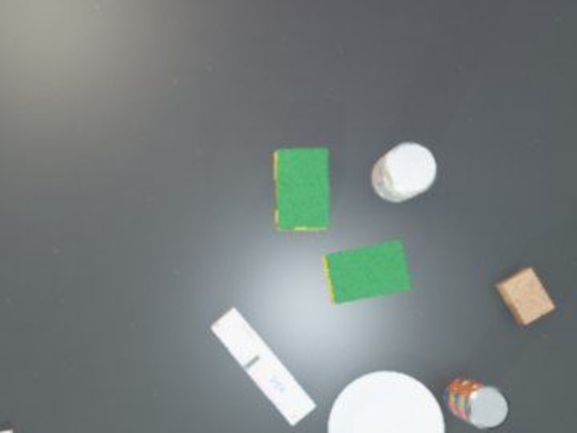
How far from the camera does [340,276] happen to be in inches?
56.01

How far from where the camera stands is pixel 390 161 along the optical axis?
135.6 centimetres

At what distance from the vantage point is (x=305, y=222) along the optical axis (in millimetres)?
1432

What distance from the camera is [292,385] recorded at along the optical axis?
1360mm

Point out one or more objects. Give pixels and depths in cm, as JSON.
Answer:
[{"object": "box", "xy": [263, 366], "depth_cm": 135.9}, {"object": "can", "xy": [476, 403], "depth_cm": 133.0}]

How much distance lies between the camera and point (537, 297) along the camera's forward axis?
1449 millimetres

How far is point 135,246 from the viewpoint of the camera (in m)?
1.45

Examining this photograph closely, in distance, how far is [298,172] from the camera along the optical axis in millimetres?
1436

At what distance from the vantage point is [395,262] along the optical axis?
56.28 inches

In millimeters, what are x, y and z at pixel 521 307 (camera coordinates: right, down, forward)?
(312, 122, 1447)

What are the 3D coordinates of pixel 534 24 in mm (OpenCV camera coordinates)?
(338, -264, 1508)

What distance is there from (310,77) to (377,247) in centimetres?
25.5
